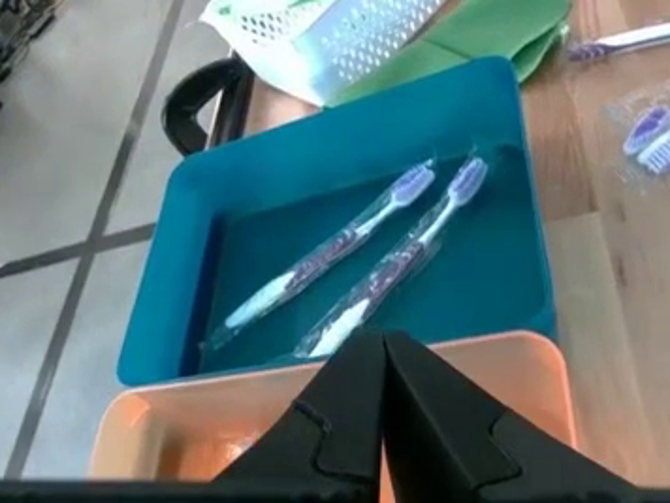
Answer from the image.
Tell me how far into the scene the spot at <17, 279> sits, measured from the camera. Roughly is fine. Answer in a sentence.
From the viewpoint of this photo, the spot at <17, 279> is 241 cm away.
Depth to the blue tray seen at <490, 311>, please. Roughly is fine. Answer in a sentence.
From the viewpoint of this photo, the blue tray seen at <490, 311> is 35 cm away.
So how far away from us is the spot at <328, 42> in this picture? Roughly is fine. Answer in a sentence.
The z-distance from the camera to the spot at <328, 42> is 46 cm.
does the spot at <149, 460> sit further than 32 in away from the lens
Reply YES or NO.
NO.
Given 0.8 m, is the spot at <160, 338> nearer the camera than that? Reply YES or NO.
YES.
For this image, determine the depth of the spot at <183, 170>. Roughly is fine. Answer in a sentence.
The spot at <183, 170> has a depth from the camera of 46 cm.
